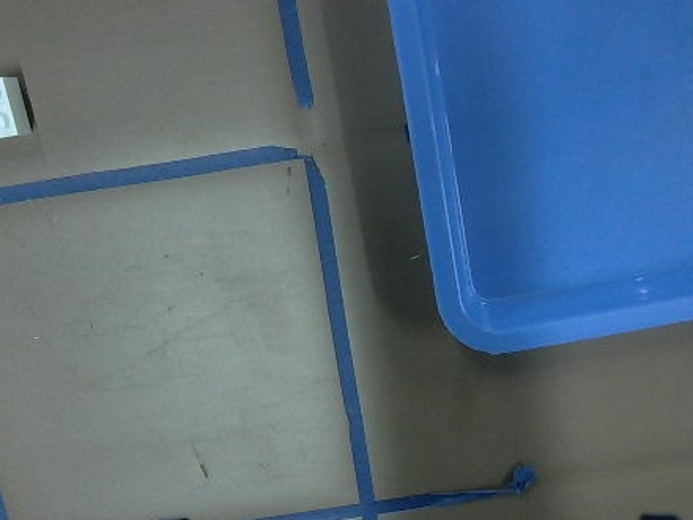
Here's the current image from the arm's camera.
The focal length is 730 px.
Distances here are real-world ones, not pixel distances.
[INFO] Distance (pixel [566, 158], pixel [254, 453]): 0.27 m
[INFO] pixel [537, 216] range from camera: 0.44 m
[INFO] depth of pixel [622, 193]: 0.43 m
[INFO] sensor-to-pixel [566, 158] distance: 0.43 m
[INFO] measured depth of pixel [164, 311]: 0.45 m
[INFO] pixel [633, 312] range from camera: 0.42 m
